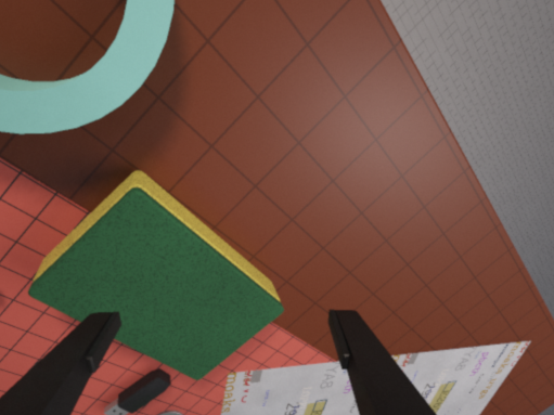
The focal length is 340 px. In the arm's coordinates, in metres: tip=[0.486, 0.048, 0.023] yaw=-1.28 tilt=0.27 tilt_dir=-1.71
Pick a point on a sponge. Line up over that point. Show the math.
Sponge: pixel (158, 280)
Where the gripper would land: (197, 202)
Offset right in the picture ~ -0.023 m
Offset up in the picture ~ -0.023 m
Picture right, in the arm's axes = (cos(yaw), sin(yaw)) = (cos(-1.28), sin(-1.28)) = (0.287, -0.958)
Picture up, in the arm's axes = (-sin(yaw), cos(yaw)) = (0.958, 0.287)
Move = offset right * picture right + offset up * picture up = -0.023 * (0.287, -0.958) + (-0.023) * (0.958, 0.287) = (-0.029, 0.015) m
New position = tip + move = (0.486, 0.048) + (-0.029, 0.015) = (0.457, 0.063) m
Length of the move = sqrt((-0.029)**2 + 0.015**2) = 0.033 m
Already lined up (within 0.02 m)? 0.033 >= 0.02, so no
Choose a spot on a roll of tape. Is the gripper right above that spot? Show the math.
Roll of tape: pixel (108, 77)
Where the gripper would land: (197, 202)
Offset right in the picture ~ -0.027 m
Offset up in the picture ~ 0.061 m
Picture right, in the arm's axes = (cos(yaw), sin(yaw)) = (cos(-1.28), sin(-1.28)) = (0.287, -0.958)
Picture up, in the arm's axes = (-sin(yaw), cos(yaw)) = (0.958, 0.287)
Move = offset right * picture right + offset up * picture up = -0.027 * (0.287, -0.958) + 0.061 * (0.958, 0.287) = (0.051, 0.043) m
New position = tip + move = (0.486, 0.048) + (0.051, 0.043) = (0.537, 0.091) m
Length of the move = sqrt(0.051**2 + 0.043**2) = 0.067 m
Lined up (within 0.02 m)? 0.067 >= 0.02, so no
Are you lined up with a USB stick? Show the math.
USB stick: pixel (139, 393)
Where the gripper would land: (197, 202)
Offset right in the picture ~ -0.048 m
Offset up in the picture ~ -0.120 m
Picture right, in the arm's axes = (cos(yaw), sin(yaw)) = (cos(-1.28), sin(-1.28)) = (0.287, -0.958)
Picture up, in the arm's axes = (-sin(yaw), cos(yaw)) = (0.958, 0.287)
Move = offset right * picture right + offset up * picture up = -0.048 * (0.287, -0.958) + (-0.120) * (0.958, 0.287) = (-0.129, 0.012) m
New position = tip + move = (0.486, 0.048) + (-0.129, 0.012) = (0.357, 0.060) m
Length of the move = sqrt((-0.129)**2 + 0.012**2) = 0.130 m
Lined up (within 0.02 m)? 0.130 >= 0.02, so no
